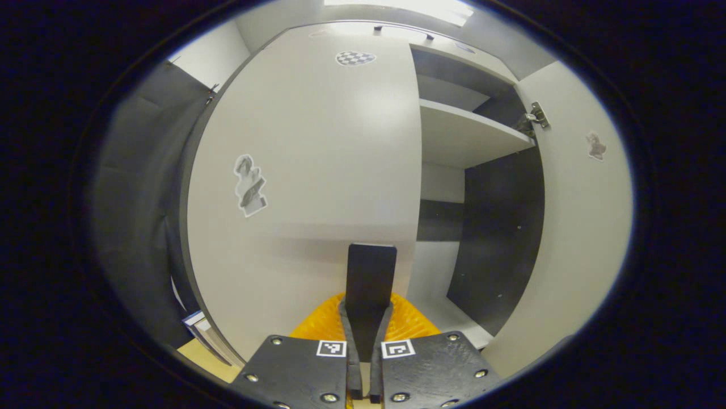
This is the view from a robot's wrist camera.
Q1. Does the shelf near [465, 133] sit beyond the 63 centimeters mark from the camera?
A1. no

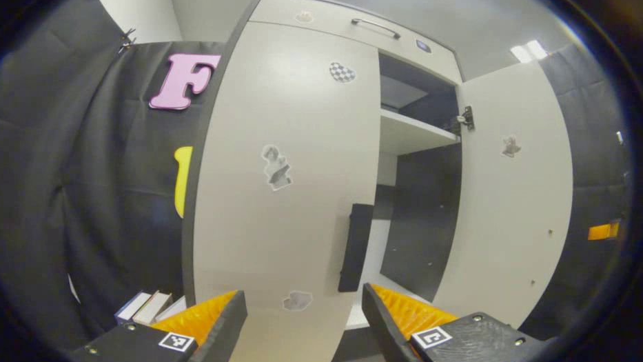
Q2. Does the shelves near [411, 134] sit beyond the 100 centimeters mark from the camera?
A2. no

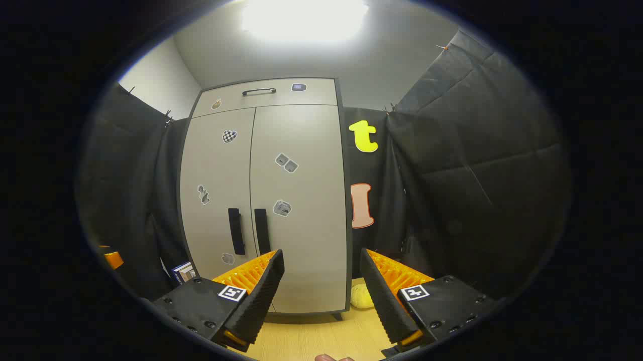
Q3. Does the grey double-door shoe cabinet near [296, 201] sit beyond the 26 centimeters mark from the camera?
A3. yes

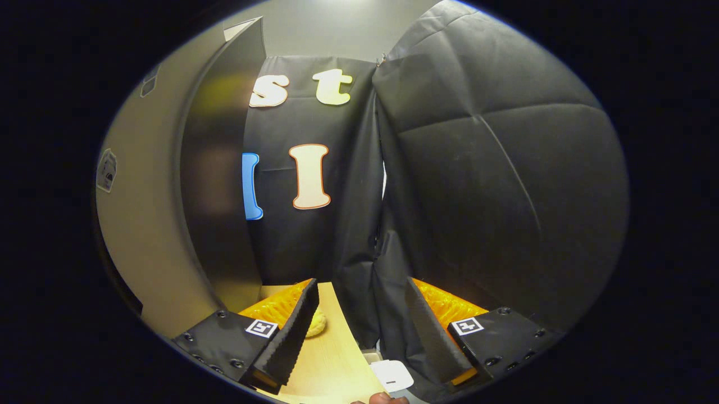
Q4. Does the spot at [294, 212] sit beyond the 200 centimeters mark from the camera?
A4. no

